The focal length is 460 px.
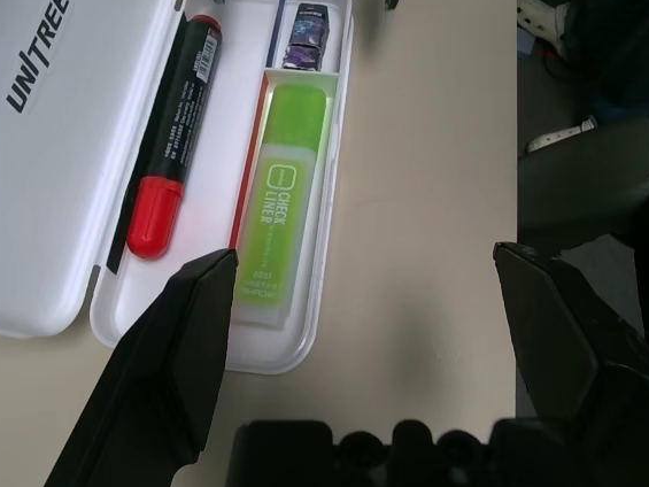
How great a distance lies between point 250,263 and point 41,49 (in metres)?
0.11

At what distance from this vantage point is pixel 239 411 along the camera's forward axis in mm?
173

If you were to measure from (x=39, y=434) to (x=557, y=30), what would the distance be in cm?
126.3

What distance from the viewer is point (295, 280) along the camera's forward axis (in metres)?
0.19

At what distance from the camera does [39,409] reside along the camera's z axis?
173 millimetres

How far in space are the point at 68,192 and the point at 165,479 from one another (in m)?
0.13

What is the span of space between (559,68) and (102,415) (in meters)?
1.32

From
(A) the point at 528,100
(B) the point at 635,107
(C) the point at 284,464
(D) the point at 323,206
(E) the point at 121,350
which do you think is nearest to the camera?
(C) the point at 284,464

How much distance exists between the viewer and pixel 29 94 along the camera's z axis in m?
0.16

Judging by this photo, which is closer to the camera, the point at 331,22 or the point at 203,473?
the point at 203,473

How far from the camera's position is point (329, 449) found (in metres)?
0.06

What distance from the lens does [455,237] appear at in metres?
0.20

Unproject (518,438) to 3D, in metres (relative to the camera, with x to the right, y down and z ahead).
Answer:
(0.026, 0.026, 0.059)

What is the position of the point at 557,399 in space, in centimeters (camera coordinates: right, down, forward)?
(4.5, 3.0, 8.7)

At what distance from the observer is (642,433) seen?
68 millimetres

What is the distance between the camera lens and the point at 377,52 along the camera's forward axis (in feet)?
0.78

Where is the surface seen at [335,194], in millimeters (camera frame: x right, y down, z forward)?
(5, -23, 208)

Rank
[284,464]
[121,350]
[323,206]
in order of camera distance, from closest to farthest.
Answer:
[284,464], [121,350], [323,206]

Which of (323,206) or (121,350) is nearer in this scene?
(121,350)

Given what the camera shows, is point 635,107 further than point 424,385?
Yes

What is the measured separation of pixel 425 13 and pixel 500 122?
77 millimetres

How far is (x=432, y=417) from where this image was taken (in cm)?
17.3

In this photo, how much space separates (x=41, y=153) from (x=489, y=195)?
184 millimetres
